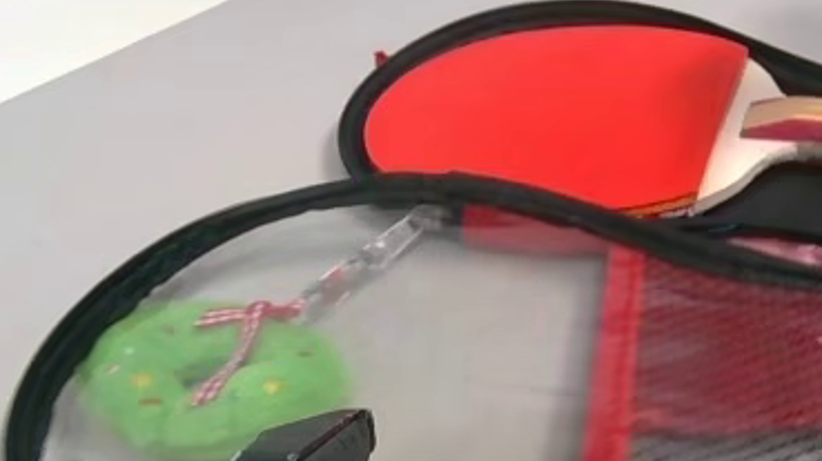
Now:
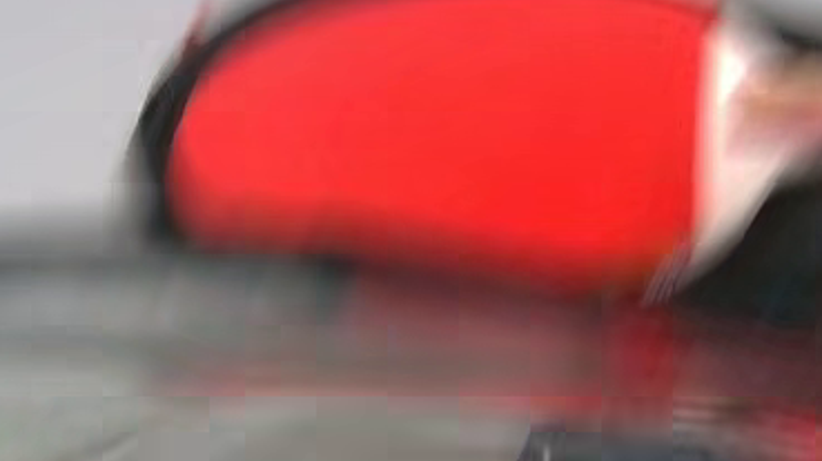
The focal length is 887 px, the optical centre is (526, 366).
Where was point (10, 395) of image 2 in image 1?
[262, 276]
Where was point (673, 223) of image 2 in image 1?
[694, 185]
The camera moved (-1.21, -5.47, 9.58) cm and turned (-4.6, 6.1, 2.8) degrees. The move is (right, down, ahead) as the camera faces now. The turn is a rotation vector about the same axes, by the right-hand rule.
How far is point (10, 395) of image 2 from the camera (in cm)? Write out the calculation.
Match in image 1: (262, 276)
Lens distortion: small
Without the rotation = (262, 276) rotated by (4.6, -6.1, -2.8) degrees = (146, 214)
Disparity in y = 214 - 395 = -181 px
Pixels from centre = 214 - 366 = -152 px
Depth = (focal length × move down - pixels from centre × move ahead) / disparity = (887 × (-5.47) - (-152) × 9.58) / (-181) = (-4851.89 - (-1456.16)) / (-181) = -3395.73 / (-181) = 18.8 cm
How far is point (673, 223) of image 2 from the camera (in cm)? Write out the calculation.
Match in image 1: (694, 185)
Lens distortion: small
Without the rotation = (694, 185) rotated by (4.6, -6.1, -2.8) degrees = (589, 107)
Disparity in y = 107 - 223 = -116 px
Pixels from centre = 107 - 366 = -259 px
Depth = (focal length × move down - pixels from centre × move ahead) / disparity = (887 × (-5.47) - (-259) × 9.58) / (-116) = (-4851.89 - (-2481.22)) / (-116) = -2370.67 / (-116) = 20.4 cm
